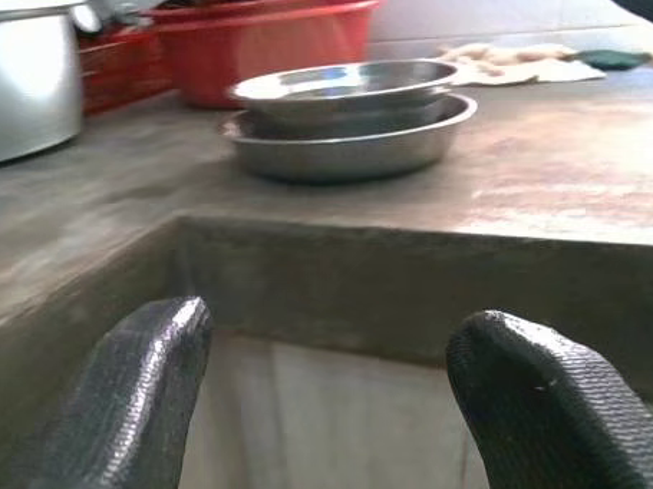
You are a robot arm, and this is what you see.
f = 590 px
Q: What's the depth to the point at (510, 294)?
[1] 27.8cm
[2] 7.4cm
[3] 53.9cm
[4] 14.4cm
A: [1]
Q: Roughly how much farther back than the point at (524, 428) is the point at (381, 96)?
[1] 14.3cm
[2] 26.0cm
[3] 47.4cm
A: [2]
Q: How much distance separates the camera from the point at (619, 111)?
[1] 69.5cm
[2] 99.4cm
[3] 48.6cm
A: [3]
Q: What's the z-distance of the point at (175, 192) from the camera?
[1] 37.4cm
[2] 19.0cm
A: [1]
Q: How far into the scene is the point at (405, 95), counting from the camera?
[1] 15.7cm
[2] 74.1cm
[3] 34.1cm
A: [3]
